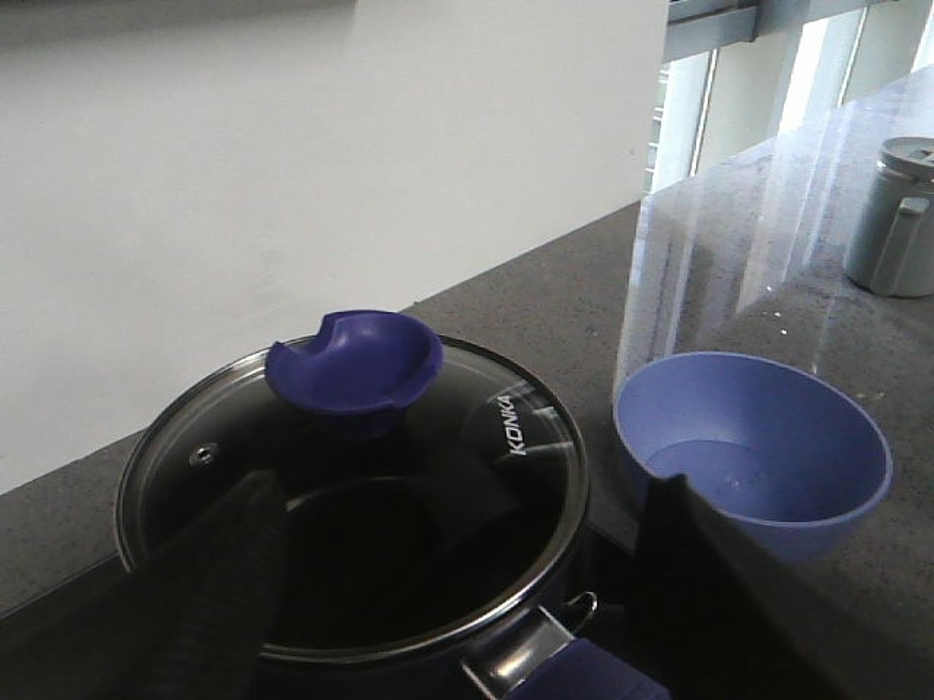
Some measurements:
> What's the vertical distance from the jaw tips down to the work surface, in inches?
I'd estimate 9.6in.
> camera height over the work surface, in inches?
The camera is at 13.2in.
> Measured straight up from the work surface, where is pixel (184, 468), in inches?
Its height is 5.8in.
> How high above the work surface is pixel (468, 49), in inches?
Its height is 8.1in.
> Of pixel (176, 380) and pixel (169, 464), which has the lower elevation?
It's pixel (176, 380).
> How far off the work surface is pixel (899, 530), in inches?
Its height is 0.0in.
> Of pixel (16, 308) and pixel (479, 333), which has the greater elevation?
Pixel (16, 308) is higher.
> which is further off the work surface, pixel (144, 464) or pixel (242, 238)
Pixel (144, 464) is higher.
